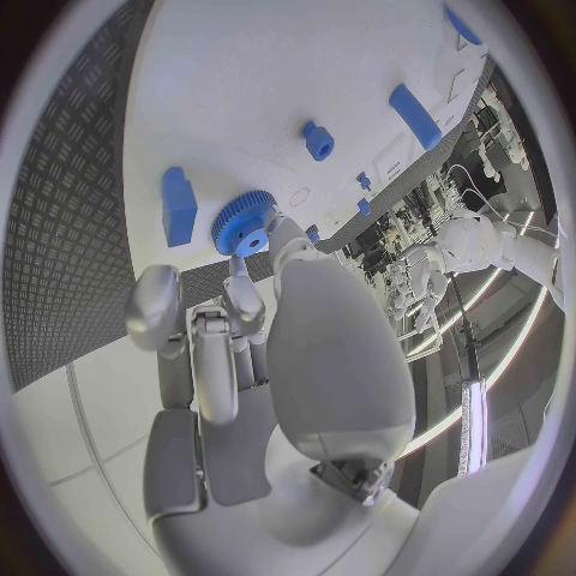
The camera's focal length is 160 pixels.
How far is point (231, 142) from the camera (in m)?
0.062
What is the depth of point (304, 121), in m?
0.071
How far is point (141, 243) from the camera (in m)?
0.082
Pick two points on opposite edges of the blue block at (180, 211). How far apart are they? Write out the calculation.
Actual span ~ 3.0 cm
Opposite edges: (180, 167), (180, 245)
Span in pixels = 245 - 167 = 78 px
